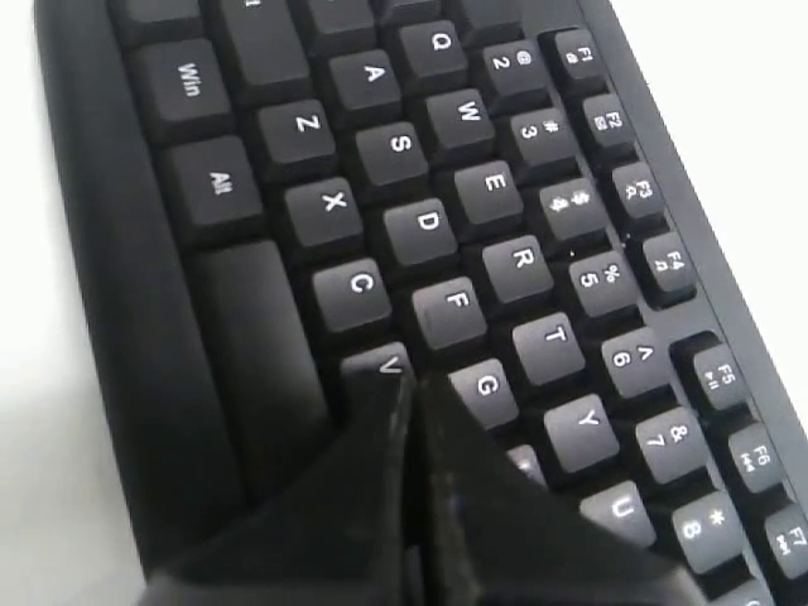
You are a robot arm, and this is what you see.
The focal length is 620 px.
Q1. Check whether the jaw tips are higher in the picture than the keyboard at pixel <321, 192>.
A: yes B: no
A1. B

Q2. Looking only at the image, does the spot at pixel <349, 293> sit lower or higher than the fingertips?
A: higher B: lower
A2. A

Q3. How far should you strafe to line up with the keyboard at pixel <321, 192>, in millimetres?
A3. 19 millimeters left.

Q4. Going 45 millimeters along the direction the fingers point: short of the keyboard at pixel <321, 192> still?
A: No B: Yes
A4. A

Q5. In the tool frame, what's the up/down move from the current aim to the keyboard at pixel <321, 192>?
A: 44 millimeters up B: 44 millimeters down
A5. A

